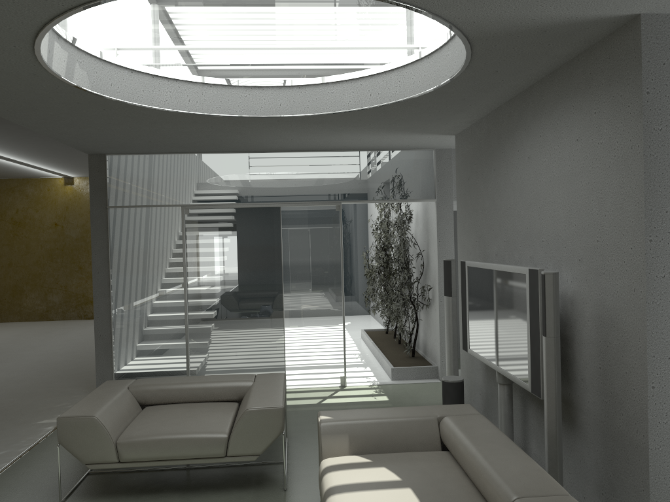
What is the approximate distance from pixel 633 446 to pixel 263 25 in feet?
10.1

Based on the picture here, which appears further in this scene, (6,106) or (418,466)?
(6,106)

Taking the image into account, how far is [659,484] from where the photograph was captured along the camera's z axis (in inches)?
109

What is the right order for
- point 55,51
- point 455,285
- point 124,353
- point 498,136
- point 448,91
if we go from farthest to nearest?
point 124,353
point 455,285
point 498,136
point 448,91
point 55,51

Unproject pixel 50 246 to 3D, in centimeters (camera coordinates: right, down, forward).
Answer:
(-655, -11, 1333)

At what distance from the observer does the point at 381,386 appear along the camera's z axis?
6.57 meters

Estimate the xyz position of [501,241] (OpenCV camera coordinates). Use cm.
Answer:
(133, -8, 465)

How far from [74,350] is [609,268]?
8708 mm

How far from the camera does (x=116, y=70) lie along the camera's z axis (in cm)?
404

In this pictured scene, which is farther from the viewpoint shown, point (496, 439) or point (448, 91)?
point (448, 91)

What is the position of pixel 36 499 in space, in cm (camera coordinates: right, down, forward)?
(-199, 165, 387)

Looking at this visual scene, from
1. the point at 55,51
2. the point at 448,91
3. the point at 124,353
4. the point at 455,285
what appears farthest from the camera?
the point at 124,353

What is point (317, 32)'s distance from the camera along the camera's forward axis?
3.62 meters

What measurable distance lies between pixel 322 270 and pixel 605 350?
3.82 metres

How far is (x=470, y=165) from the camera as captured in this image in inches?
212

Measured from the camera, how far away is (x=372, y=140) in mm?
6055

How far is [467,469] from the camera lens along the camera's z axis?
295 centimetres

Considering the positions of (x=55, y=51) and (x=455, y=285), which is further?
(x=455, y=285)

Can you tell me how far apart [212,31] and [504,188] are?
2455 millimetres

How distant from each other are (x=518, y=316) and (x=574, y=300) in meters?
0.40

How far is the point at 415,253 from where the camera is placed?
26.0 ft

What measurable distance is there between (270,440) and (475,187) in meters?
2.87

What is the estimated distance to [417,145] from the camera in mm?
6432
